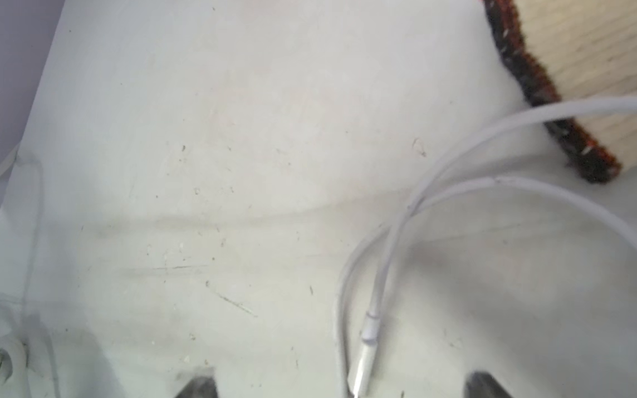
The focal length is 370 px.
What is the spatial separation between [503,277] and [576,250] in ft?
0.071

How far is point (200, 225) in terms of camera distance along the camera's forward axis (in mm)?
211

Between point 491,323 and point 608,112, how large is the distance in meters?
0.066

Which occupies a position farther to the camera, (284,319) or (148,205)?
(148,205)

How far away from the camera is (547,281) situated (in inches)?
4.29

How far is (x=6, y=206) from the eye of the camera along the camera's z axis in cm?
42.1

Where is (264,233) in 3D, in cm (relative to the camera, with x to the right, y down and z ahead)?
(-2.5, 1.5, 18.1)

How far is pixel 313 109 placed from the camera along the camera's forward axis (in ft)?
0.567

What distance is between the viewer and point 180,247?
21.9cm

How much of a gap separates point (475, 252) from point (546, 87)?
0.052m

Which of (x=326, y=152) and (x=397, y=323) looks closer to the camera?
(x=397, y=323)

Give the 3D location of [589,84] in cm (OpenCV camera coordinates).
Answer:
(7.6, -3.0, 10.0)

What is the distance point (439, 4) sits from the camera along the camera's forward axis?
0.140 meters

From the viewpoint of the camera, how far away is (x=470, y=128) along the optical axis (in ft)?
0.419

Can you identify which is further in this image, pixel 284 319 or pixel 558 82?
pixel 284 319

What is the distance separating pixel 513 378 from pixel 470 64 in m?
0.097

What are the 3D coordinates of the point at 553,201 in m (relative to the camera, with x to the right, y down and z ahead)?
(0.071, 0.001, 0.110)

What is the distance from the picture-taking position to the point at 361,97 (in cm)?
15.7

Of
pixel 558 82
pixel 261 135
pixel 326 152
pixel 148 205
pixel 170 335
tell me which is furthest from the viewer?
pixel 148 205

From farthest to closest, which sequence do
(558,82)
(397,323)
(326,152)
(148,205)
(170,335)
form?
(148,205), (170,335), (326,152), (397,323), (558,82)

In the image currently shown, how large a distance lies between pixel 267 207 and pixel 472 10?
0.382 feet

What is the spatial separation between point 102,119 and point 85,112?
3.5 cm

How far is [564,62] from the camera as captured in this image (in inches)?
4.09
